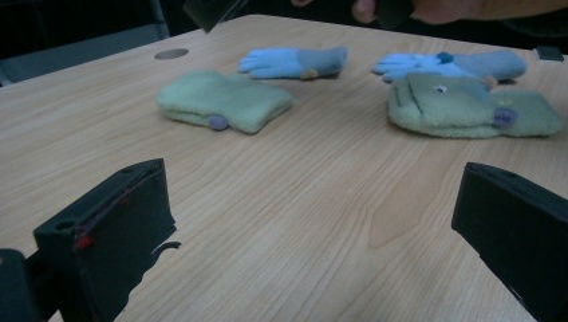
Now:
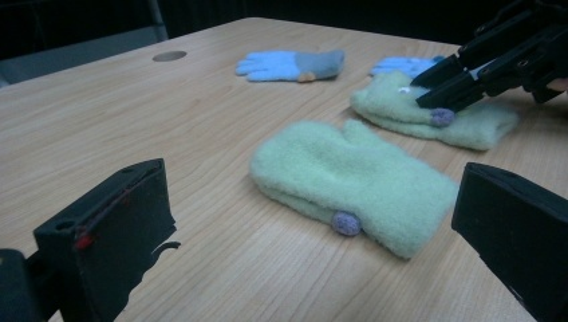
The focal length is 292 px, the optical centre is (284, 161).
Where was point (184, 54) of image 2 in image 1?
[186, 51]
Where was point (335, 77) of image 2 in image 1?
[338, 74]
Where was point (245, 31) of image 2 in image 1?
[247, 28]
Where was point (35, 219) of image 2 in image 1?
[37, 218]
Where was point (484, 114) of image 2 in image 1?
moved
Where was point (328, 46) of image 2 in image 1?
[331, 43]
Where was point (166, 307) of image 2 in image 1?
[170, 306]
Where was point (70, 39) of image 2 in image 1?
[72, 37]
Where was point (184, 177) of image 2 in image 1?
[186, 175]
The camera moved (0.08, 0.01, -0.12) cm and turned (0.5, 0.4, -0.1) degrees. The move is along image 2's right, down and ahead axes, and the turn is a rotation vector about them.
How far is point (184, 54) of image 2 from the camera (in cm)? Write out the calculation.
Match in image 1: (186, 51)
Lens distortion: small
Without the rotation = (186, 51) rotated by (-0.5, -0.4, 0.1) degrees = (184, 53)
Parallax in y = 53 − 54 = -1 px, too small to triangulate
Depth by eye ≈ 43.5 cm
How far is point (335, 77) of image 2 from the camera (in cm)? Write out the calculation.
Match in image 1: (338, 74)
Lens distortion: small
Without the rotation = (338, 74) rotated by (-0.5, -0.4, 0.1) degrees = (336, 77)
Parallax in x = 336 − 335 = 1 px, too small to triangulate
Depth by eye ≈ 33.0 cm
